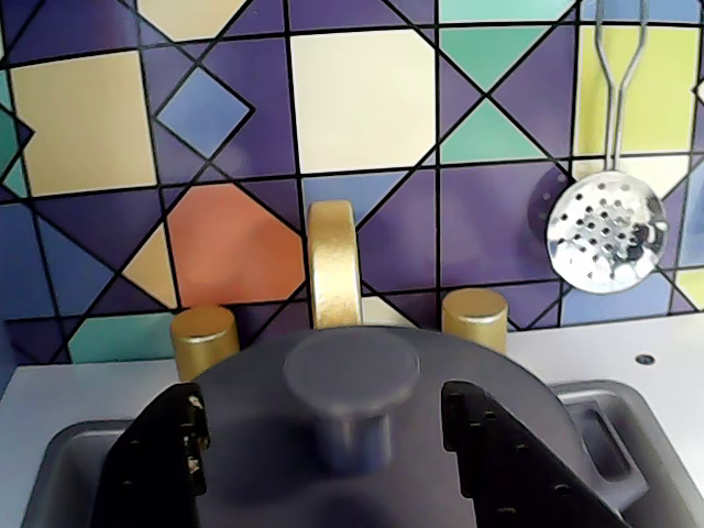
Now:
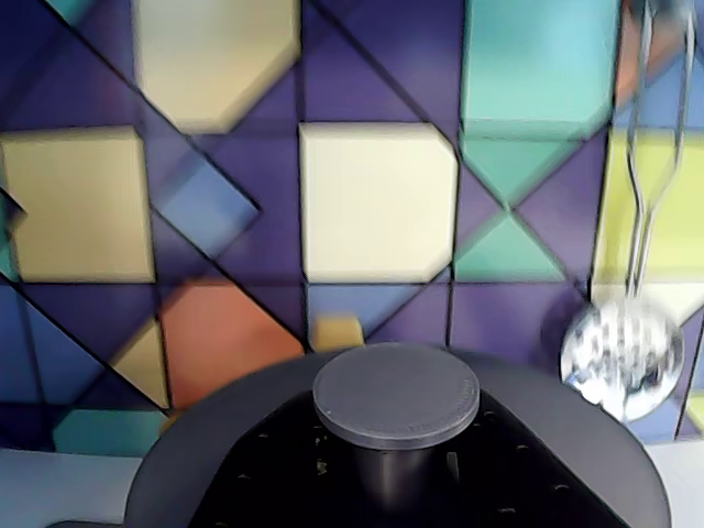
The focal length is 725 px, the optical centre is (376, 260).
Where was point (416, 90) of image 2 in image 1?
out of view
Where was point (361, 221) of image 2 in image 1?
[347, 113]
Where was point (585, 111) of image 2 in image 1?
out of view
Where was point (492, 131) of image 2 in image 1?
[465, 17]
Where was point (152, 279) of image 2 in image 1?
[154, 183]
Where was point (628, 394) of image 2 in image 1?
[615, 264]
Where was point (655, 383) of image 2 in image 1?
[640, 256]
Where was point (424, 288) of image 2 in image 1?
[411, 172]
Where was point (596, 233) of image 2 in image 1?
[573, 114]
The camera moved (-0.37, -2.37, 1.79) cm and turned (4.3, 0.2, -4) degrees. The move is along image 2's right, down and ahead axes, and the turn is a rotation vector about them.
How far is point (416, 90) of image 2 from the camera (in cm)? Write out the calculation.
In image 1: out of view, so can't triangulate
Depth by eye ≈ 26.3 cm
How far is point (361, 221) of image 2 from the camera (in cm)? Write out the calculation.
In image 1: (347, 113)
Lens distortion: small
Corrected for the turn = (347, 113) rotated by (-4.3, -0.2, 4) degrees = (353, 167)
Parallax in y = 167 − 221 = -54 px
Pixels from centre = 167 − 260 = -93 px
Depth = (focal length × move down − pixels from centre × move ahead) / parallax = (725 × (-2.37) − (-93) × 1.79) / (-54) = (-1718.25 − (-166.47)) / (-54) = -1551.78 / (-54) = 28.7 cm
